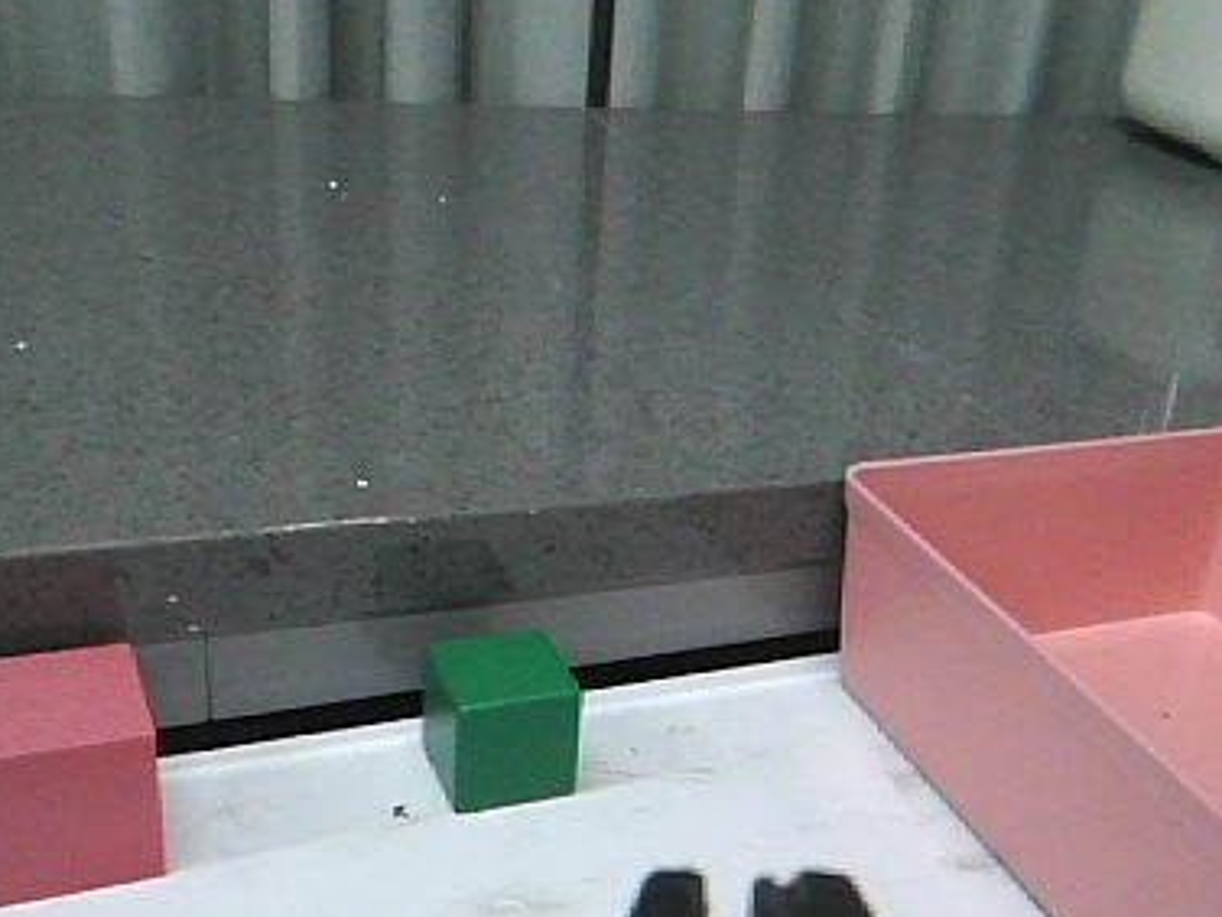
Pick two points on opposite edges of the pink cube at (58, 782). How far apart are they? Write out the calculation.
Real size ≈ 8.1 cm
Edge pixels: (41, 655), (74, 890)
Apparent size = sqrt((74 - 41)^2 + (890 - 655)^2) = 237 px
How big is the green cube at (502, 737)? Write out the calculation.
Real size ≈ 6.7 cm
Edge pixels: (502, 632), (502, 804)
Apparent size = 804 - 632 = 172 px
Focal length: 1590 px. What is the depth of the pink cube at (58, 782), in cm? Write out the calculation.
Distance from the camera = focal length * real size / apparent size = 1590 * 8.1 / 237 = 54.3 cm
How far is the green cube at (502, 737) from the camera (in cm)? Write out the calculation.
Distance from the camera = focal length * real size / apparent size = 1590 * 6.7 / 172 = 61.9 cm
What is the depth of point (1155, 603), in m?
0.80
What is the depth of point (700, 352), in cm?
79.3
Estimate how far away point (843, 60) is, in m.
1.33
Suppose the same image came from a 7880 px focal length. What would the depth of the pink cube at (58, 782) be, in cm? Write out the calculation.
Distance from the camera = focal length * real size / apparent size = 7880 * 8.1 / 237 = 269.3 cm
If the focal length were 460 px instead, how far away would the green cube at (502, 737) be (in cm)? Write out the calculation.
Distance from the camera = focal length * real size / apparent size = 460 * 6.7 / 172 = 17.9 cm
